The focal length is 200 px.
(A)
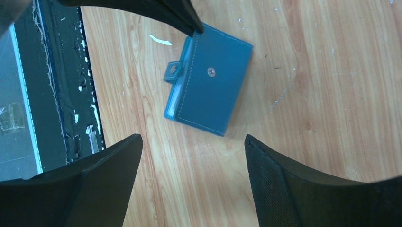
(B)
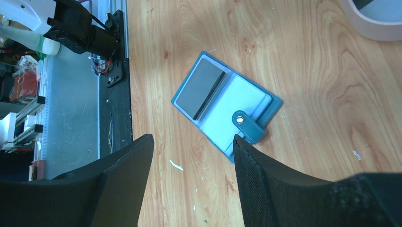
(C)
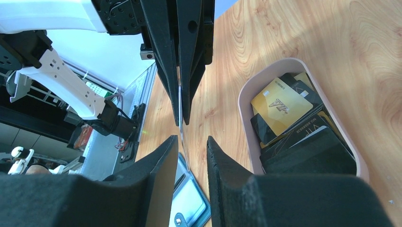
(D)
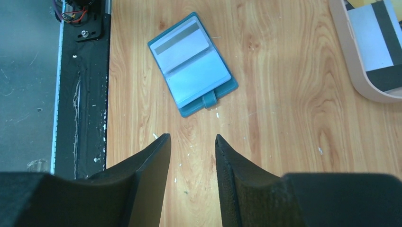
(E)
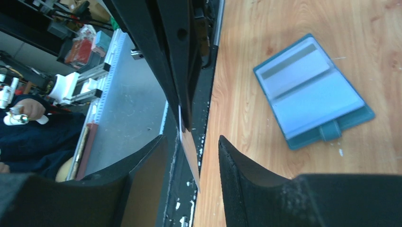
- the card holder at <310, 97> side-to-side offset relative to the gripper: 15.7 cm right
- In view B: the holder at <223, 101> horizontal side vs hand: right
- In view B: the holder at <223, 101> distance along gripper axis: 11.8 cm
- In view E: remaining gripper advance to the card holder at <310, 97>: 11.4 cm
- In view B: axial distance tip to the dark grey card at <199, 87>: 15.3 cm
